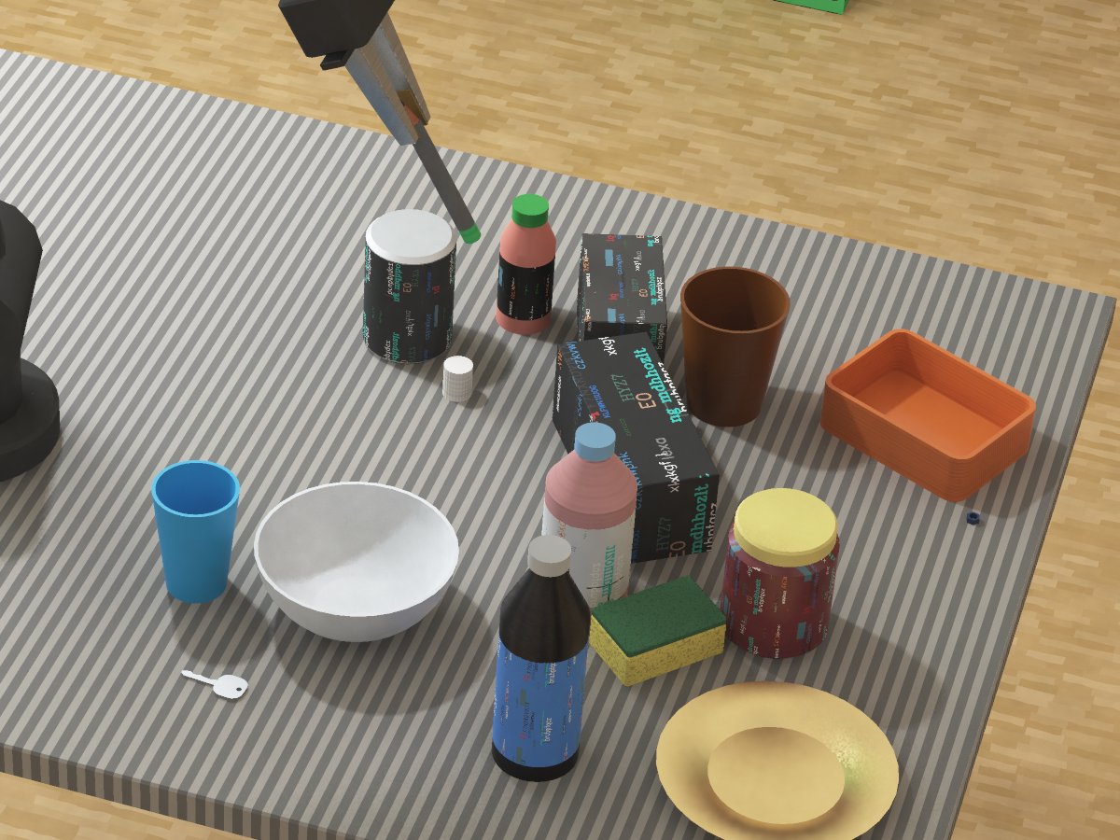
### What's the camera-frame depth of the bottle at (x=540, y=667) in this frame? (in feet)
Approx. 8.5 ft.

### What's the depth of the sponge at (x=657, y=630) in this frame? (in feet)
Approx. 9.0 ft.

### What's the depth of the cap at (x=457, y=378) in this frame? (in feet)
Approx. 9.8 ft.

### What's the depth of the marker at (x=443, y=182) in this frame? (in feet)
Approx. 9.0 ft.

